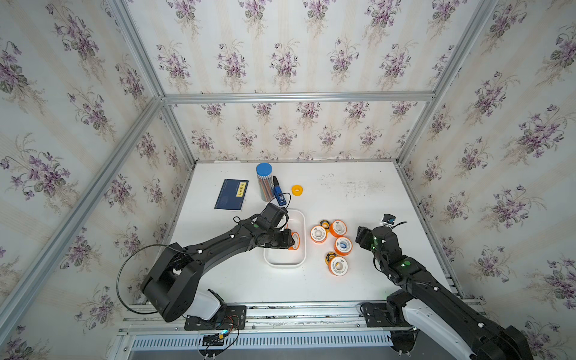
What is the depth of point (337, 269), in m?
0.83
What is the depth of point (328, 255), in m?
0.88
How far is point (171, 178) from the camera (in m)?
1.09
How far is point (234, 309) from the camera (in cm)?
76.2
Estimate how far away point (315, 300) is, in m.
0.79
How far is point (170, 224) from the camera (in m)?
1.04
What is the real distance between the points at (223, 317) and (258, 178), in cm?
51.5
